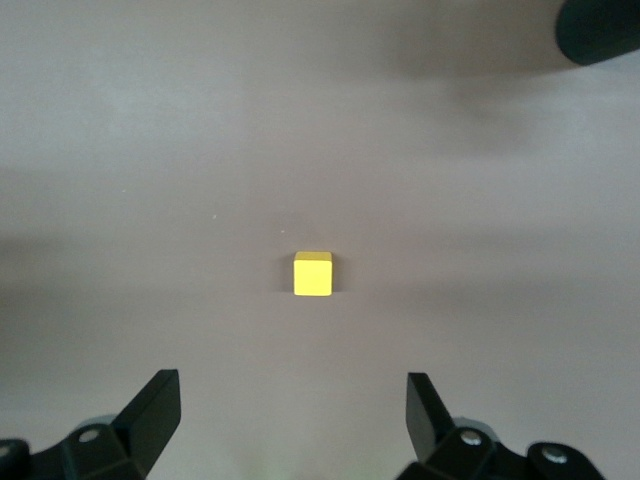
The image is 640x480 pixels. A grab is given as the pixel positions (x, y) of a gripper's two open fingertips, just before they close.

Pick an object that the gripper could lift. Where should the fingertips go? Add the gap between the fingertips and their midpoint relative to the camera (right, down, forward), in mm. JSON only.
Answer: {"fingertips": [[288, 271], [338, 271]], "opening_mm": 68, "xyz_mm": [-13, 42, 539]}

